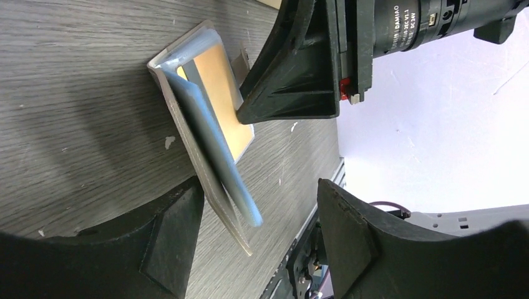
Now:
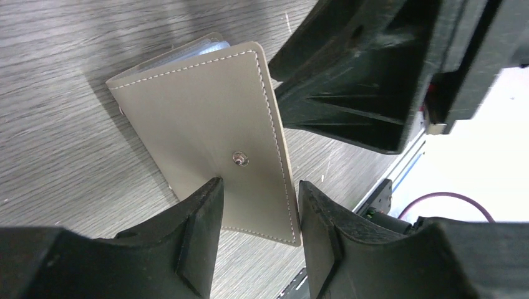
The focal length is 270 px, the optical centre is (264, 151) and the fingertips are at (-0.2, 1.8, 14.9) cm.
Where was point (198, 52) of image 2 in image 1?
[201, 39]
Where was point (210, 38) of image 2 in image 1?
[205, 25]
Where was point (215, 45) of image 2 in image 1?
[210, 33]
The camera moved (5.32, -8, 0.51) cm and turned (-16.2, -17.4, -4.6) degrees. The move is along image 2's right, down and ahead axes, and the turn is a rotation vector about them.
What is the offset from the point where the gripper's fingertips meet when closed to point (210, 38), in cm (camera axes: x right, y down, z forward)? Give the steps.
Same point in image 1: (205, 25)
Lens distortion: small
Without the rotation = (205, 25) rotated by (16.2, 17.4, 4.6) degrees = (301, -84)
Shift in y = -84 - 38 = -122 px
Pixels from centre = -84 - 151 = -235 px
Depth = (focal length · move down - pixels from centre · move ahead) / shift = (270 · (-8) - (-235) · 0.51) / (-122) = (-2160 - (-119.85)) / (-122) = -2040.15 / (-122) = 16.7 cm
Right of the camera = (x - centre x) · depth / focal length = (210 - 264) · 16.7 / 270 = -3.3 cm
Down from the camera = (y - centre y) · depth / focal length = (38 - 151) · 16.7 / 270 = -7.0 cm
From the fingertips = (right, down, depth) - fingertips = (-3.3, -7.0, 16.7) - (-0.2, 1.8, 14.9) = (-3.1, -8.8, 1.8) cm
Between the fingers? no
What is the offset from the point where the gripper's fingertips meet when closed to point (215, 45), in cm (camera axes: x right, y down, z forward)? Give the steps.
Same point in image 1: (210, 33)
Lens distortion: small
Without the rotation = (210, 33) rotated by (16.2, 17.4, 4.6) degrees = (306, -74)
Shift in y = -74 - 45 = -119 px
Pixels from centre = -74 - 151 = -225 px
Depth = (focal length · move down - pixels from centre · move ahead) / shift = (270 · (-8) - (-225) · 0.51) / (-119) = (-2160 - (-114.75)) / (-119) = -2045.25 / (-119) = 17.2 cm
Right of the camera = (x - centre x) · depth / focal length = (215 - 264) · 17.2 / 270 = -3.1 cm
Down from the camera = (y - centre y) · depth / focal length = (45 - 151) · 17.2 / 270 = -6.8 cm
From the fingertips = (right, down, depth) - fingertips = (-3.1, -6.8, 17.2) - (-0.2, 1.8, 14.9) = (-2.9, -8.6, 2.3) cm
Between the fingers? no
